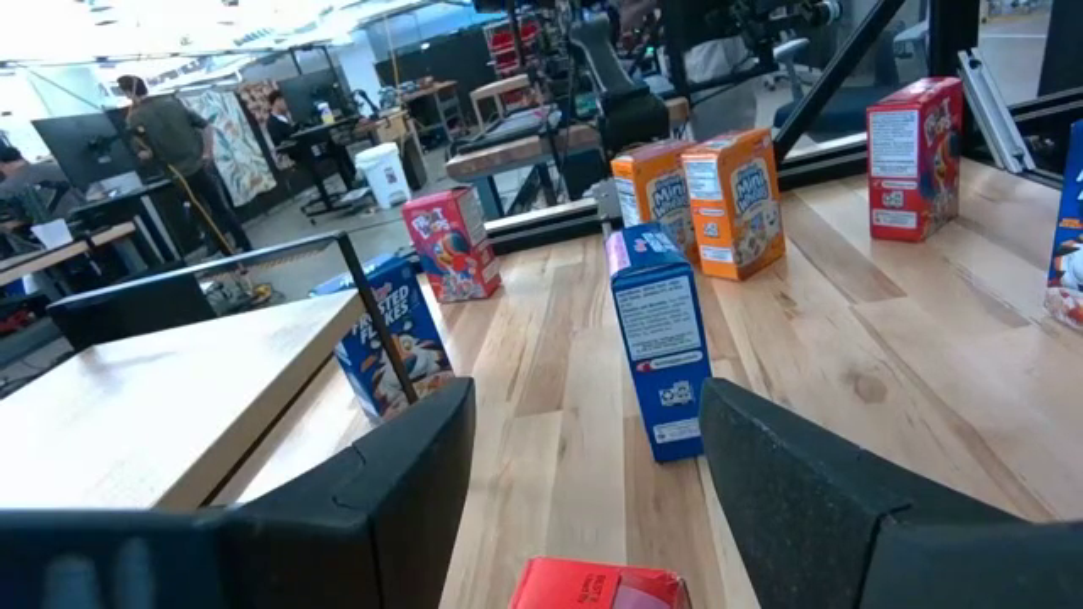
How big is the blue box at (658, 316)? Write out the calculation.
True span ≈ 13.7 cm
Opposite edges: (641, 226), (686, 457)
Span in pixels = sqrt((686 - 641)^2 + (457 - 226)^2) = 235 px
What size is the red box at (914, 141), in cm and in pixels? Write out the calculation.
True span ≈ 13.3 cm
Opposite edges: (914, 83), (914, 241)
Span in pixels = 241 - 83 = 158 px
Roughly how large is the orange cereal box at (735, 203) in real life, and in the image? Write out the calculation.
True span ≈ 12.7 cm
Opposite edges: (724, 134), (747, 274)
Span in pixels = sqrt((747 - 724)^2 + (274 - 134)^2) = 142 px
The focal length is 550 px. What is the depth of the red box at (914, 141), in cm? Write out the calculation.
Depth = focal length * true span / span in pixels = 550 * 13.3 / 158 = 46.3 cm
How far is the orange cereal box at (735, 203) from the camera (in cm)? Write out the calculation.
Depth = focal length * true span / span in pixels = 550 * 12.7 / 142 = 49.2 cm
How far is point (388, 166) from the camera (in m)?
4.534
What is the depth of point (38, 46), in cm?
350.0
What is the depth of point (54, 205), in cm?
312.8
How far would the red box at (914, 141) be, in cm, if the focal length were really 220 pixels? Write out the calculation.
Depth = focal length * true span / span in pixels = 220 * 13.3 / 158 = 18.5 cm
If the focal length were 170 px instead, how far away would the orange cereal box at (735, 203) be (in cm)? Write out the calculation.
Depth = focal length * true span / span in pixels = 170 * 12.7 / 142 = 15.2 cm
